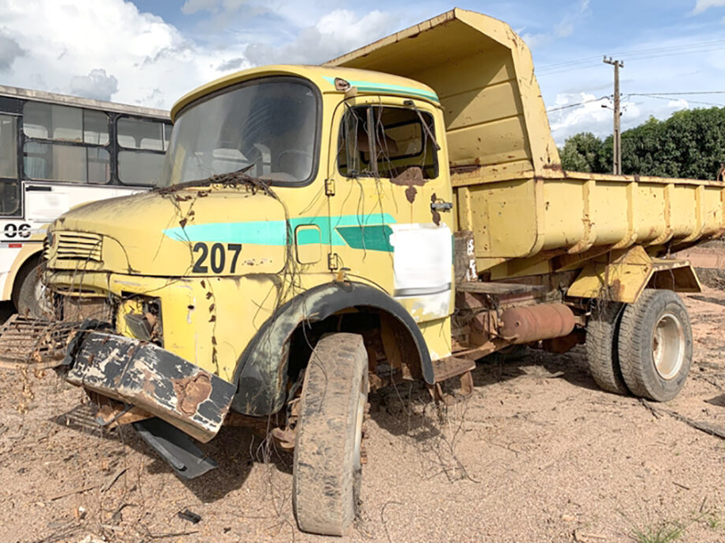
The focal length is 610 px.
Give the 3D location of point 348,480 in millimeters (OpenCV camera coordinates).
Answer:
(-72, 1053, 3055)

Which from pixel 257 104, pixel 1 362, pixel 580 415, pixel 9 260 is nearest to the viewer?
pixel 1 362

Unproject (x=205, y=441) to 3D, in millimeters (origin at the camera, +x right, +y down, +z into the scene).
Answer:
(-713, 773, 2756)

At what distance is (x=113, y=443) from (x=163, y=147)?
709 cm

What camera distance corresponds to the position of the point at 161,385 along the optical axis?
2650 millimetres

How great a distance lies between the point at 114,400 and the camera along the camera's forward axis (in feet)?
9.86

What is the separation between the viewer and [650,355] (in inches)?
218

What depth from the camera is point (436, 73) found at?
5211 millimetres

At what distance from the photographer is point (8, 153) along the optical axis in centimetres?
882

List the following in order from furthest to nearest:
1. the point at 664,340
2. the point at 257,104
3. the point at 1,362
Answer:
the point at 664,340 > the point at 257,104 > the point at 1,362

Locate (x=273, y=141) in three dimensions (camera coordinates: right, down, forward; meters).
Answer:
(-0.52, -0.77, 3.58)

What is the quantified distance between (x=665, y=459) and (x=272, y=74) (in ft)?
12.1

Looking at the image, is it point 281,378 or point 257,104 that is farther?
point 257,104

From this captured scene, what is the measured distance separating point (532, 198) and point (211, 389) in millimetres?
2855

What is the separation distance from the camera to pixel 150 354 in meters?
2.70

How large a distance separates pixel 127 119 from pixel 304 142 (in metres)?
7.48

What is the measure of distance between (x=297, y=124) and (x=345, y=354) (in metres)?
1.36

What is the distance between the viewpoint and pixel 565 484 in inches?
150

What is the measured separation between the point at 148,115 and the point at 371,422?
7515 mm

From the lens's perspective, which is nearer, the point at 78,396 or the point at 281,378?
the point at 281,378

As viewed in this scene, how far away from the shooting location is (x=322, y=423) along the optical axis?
306 centimetres

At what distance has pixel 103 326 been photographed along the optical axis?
306cm

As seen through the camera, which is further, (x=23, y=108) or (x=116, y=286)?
(x=23, y=108)
